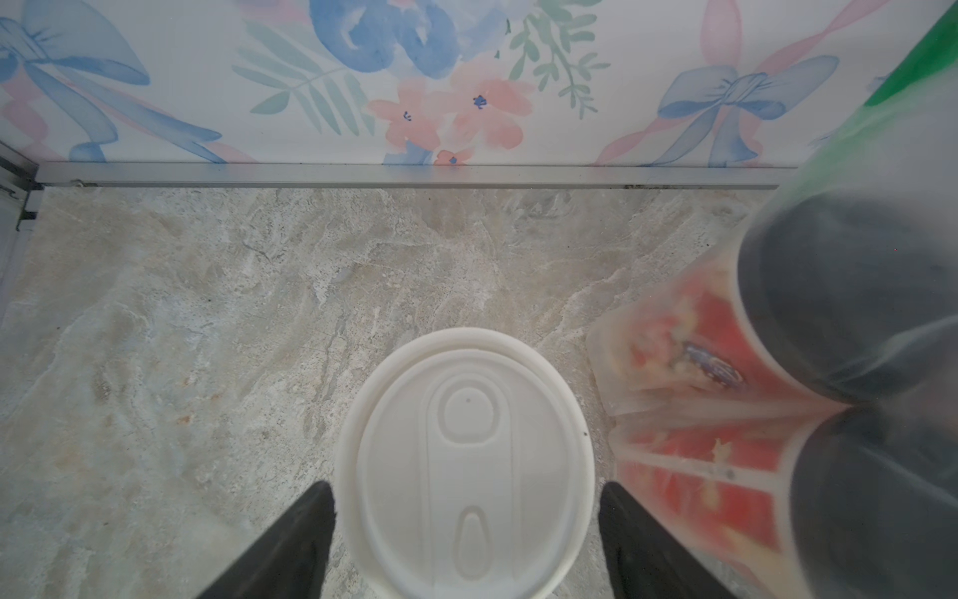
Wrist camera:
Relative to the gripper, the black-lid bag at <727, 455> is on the right.
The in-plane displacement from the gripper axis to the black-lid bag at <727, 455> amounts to 12.3 cm right and 4.6 cm down.
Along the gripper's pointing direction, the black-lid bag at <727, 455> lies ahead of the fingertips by 5.1 cm.
